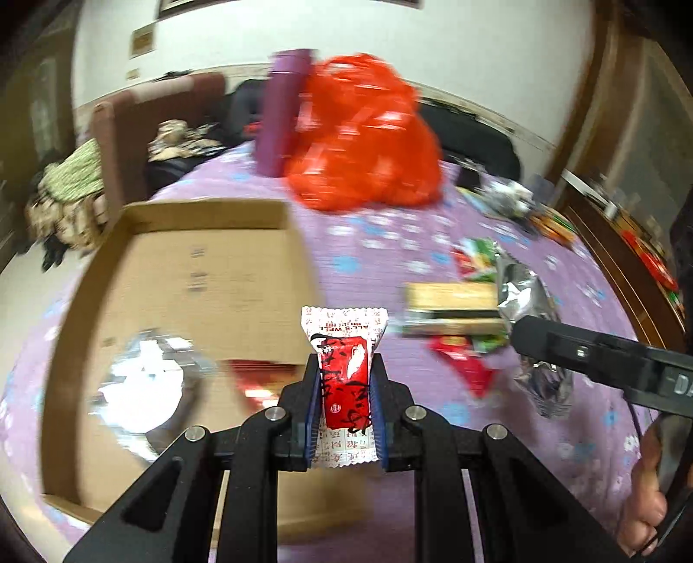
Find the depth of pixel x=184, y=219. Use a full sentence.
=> The distance between the camera and pixel x=184, y=219 comes out to 25.5 cm.
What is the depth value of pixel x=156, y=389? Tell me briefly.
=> Pixel x=156, y=389 is at a depth of 12.4 cm.
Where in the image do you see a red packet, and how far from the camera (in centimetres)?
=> x=264, y=377, 14.8 cm
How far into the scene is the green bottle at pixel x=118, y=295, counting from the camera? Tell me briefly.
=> This photo doesn't show any green bottle.
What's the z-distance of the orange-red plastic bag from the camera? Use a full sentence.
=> The z-distance from the camera to the orange-red plastic bag is 30.4 cm.
